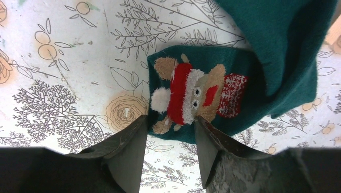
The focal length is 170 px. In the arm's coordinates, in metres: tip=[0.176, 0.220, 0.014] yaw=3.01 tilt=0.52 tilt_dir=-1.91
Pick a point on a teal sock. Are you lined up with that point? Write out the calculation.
Teal sock: at (241, 60)
Where the gripper would land: (171, 119)
Gap right in the picture ~ 0.059 m
Gap up in the picture ~ 0.048 m
Picture right, in the arm's axes = (cos(yaw), sin(yaw)) = (cos(3.01), sin(3.01)) = (-0.991, 0.131)
Picture up, in the arm's axes = (-sin(yaw), cos(yaw)) = (-0.131, -0.991)
Move = gap right * picture right + gap up * picture up = 0.059 * (-0.991, 0.131) + 0.048 * (-0.131, -0.991) = (-0.065, -0.040) m
Target = tip + move = (0.176, 0.220) + (-0.065, -0.040) = (0.111, 0.180) m
Length of the move = sqrt((-0.065)**2 + (-0.040)**2) = 0.076 m
Lined up (within 0.02 m)? 0.076 >= 0.02, so no
